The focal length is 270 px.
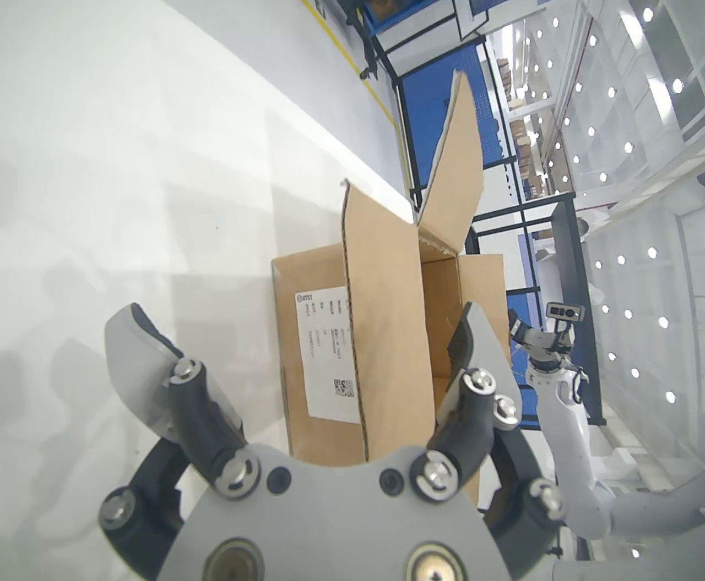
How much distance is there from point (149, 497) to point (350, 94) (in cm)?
259.7

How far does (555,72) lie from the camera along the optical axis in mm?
4166

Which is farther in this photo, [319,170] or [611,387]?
[611,387]

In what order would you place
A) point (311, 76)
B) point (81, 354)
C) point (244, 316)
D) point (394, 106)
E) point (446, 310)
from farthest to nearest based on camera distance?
point (394, 106) → point (311, 76) → point (446, 310) → point (244, 316) → point (81, 354)

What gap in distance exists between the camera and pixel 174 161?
0.654 ft

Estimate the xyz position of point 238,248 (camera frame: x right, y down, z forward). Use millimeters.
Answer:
(-94, -44, 249)

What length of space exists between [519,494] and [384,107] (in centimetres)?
339.9

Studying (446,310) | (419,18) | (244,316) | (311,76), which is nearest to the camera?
(244,316)

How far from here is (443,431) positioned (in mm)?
71

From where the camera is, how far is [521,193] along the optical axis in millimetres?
2745

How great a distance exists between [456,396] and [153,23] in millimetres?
329

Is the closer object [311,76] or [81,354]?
[81,354]

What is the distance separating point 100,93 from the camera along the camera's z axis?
0.509 feet

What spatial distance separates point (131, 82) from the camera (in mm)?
172

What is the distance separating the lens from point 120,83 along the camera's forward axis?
0.17 metres

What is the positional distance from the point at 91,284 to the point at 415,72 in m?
4.08

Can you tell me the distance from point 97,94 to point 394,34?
137.85 inches

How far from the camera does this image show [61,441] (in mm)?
130

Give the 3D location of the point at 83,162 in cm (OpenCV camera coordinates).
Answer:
(-15.3, -8.0, 14.8)

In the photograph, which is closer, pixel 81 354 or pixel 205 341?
pixel 81 354

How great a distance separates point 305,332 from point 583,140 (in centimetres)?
699.6

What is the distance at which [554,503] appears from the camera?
2.34 inches

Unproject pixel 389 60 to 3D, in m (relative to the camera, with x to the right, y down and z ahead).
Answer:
(0.594, -2.638, 2.837)
